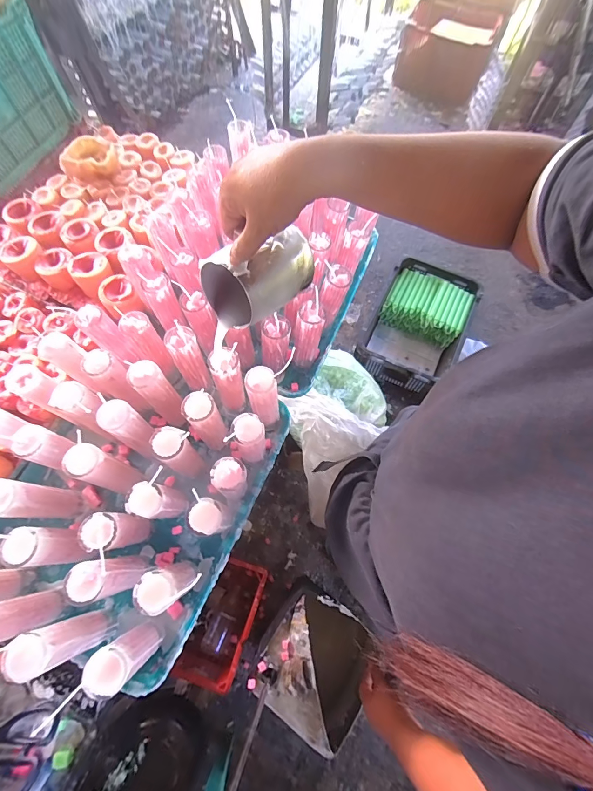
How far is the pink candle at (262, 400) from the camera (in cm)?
53.3
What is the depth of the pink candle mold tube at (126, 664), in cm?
41.4
